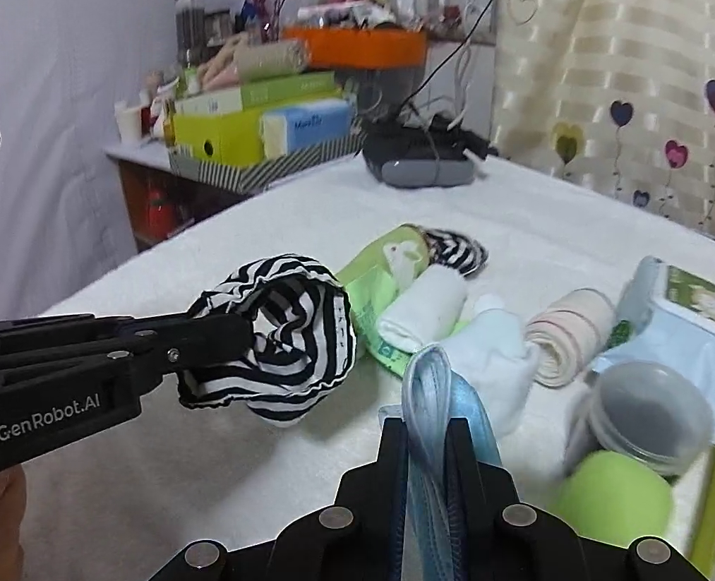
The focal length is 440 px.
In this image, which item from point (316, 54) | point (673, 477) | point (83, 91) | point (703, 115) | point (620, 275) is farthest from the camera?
point (83, 91)

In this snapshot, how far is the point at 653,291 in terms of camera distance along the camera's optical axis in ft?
0.770

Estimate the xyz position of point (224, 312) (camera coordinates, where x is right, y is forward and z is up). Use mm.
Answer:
(-54, 171, -8)

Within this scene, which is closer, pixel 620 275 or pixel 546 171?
pixel 620 275

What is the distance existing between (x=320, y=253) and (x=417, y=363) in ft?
0.941

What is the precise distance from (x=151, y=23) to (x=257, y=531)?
3.929ft

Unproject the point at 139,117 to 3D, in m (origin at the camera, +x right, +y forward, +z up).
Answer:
(-0.558, 0.934, 0.435)

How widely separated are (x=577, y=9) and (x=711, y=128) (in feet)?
1.005

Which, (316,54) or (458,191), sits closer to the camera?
(458,191)

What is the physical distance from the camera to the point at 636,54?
0.519m

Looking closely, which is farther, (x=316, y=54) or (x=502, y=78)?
(x=316, y=54)

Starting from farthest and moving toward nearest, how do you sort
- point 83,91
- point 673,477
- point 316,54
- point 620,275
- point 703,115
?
point 83,91
point 316,54
point 703,115
point 620,275
point 673,477

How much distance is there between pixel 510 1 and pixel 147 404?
0.705m

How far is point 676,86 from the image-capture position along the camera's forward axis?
0.517 m

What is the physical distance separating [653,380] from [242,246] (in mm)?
374

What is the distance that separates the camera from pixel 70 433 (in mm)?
89

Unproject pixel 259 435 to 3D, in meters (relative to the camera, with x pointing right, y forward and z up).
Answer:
(-0.059, 0.239, -0.083)

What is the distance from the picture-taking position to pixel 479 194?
20.65 inches

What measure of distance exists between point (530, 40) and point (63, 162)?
1082mm

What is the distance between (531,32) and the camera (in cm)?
56.4

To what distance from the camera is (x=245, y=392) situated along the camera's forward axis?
0.166m

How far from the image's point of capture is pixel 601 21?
0.524m

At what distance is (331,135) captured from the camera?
2.155ft
